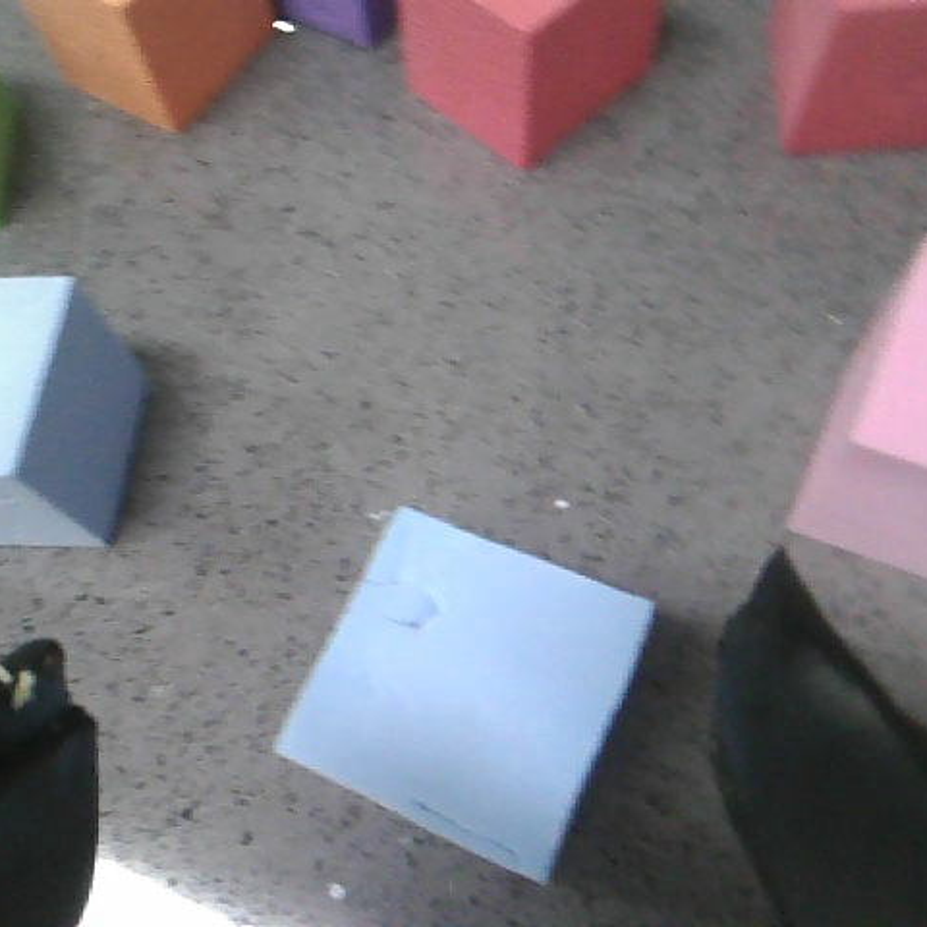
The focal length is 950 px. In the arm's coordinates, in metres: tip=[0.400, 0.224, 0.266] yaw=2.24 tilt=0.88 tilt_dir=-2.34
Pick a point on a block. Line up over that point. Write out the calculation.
Block: at (466, 686)
Going straight down, the gripper lands at: (472, 804)
Offset right in the image: about 0.000 m
Offset up in the image: about 0.023 m
Image right, in the arm's axes = (cos(yaw), sin(yaw)) = (cos(2.24), sin(2.24)) = (-0.620, 0.784)
Image up, in the arm's axes = (-sin(yaw), cos(yaw)) = (-0.784, -0.620)
Move = offset right * image right + offset up * image up = 0.000 * (-0.620, 0.784) + 0.023 * (-0.784, -0.620) = (-0.018, -0.014) m
Target = tip + move = (0.400, 0.224) + (-0.018, -0.014) = (0.382, 0.210) m
Distance to move = sqrt((-0.018)^2 + (-0.014)^2) = 0.023 m
Already lined up (within 0.02 m)? 0.023 >= 0.02, so no
